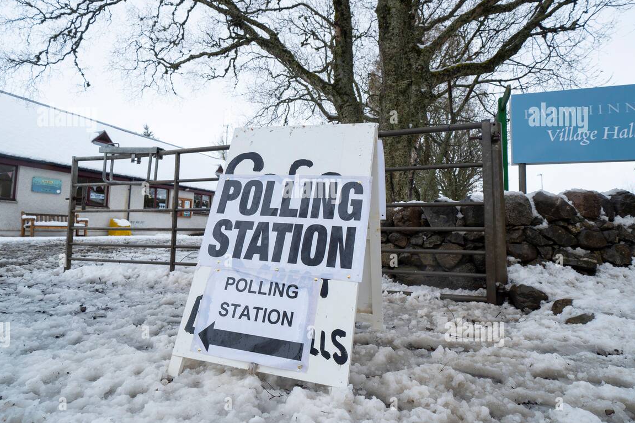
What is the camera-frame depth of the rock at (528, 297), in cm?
288.5
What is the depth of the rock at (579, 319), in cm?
246.1
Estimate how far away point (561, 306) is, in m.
2.707
